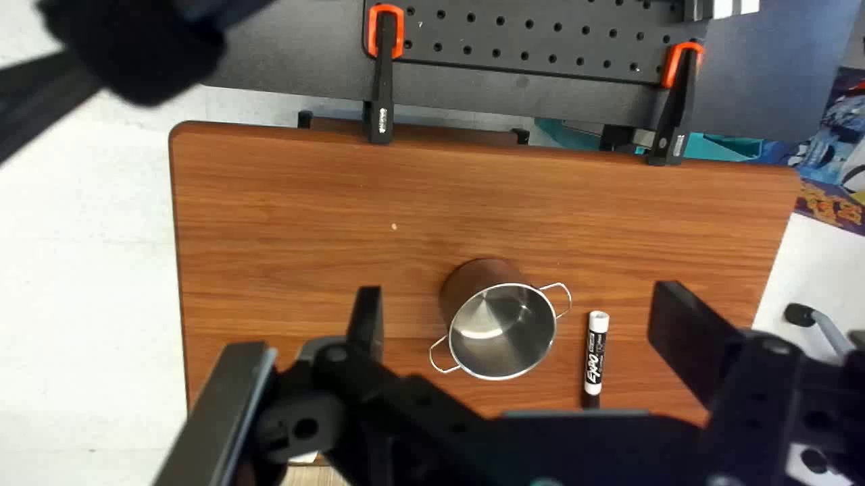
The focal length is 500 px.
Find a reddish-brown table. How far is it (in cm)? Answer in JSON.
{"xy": [284, 223], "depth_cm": 44.3}
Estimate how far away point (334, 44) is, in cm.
40.8
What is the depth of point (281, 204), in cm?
43.7
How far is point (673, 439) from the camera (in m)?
0.09
